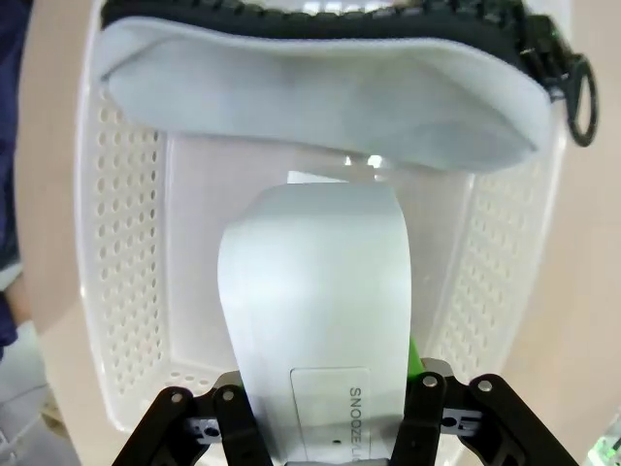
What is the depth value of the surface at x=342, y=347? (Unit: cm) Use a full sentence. Judging by eye, the surface at x=342, y=347 is 8.5 cm from the camera.
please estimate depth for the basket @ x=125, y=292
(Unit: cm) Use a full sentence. The camera's distance to the basket @ x=125, y=292 comes out to 19.3 cm.
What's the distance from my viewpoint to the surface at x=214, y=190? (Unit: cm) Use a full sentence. The estimated depth of the surface at x=214, y=190 from the camera is 21.8 cm.
